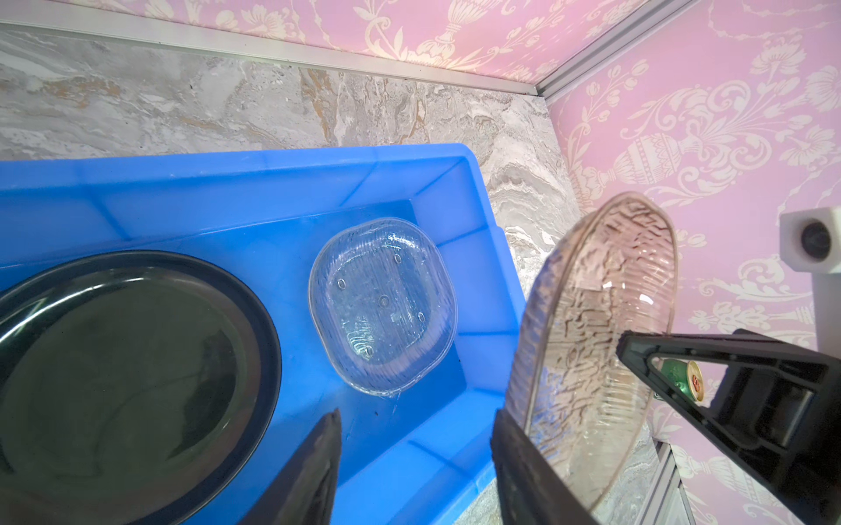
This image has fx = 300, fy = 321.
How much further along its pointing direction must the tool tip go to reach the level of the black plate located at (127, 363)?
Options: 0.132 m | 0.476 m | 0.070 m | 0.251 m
0.070 m

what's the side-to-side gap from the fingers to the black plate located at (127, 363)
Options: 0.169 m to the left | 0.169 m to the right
0.169 m to the left

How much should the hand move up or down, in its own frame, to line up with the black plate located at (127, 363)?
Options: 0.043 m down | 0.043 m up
0.043 m down

